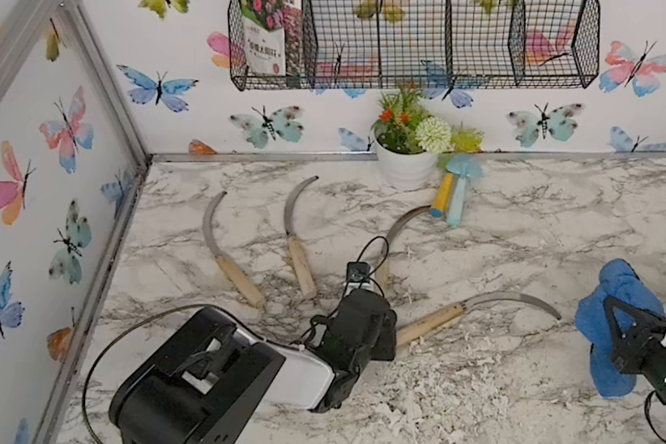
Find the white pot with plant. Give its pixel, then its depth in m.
(412, 142), 1.071 m
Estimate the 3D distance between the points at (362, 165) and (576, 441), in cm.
64.0
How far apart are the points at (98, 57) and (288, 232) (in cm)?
44.4
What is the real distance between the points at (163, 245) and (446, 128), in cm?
54.7
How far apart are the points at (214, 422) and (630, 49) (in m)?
0.947
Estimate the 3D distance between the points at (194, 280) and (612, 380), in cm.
69.1
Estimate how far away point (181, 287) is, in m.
1.039
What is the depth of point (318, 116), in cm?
116.2
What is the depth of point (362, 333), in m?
0.780
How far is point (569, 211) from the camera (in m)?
1.148
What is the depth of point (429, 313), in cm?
100.3
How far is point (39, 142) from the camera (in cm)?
97.2
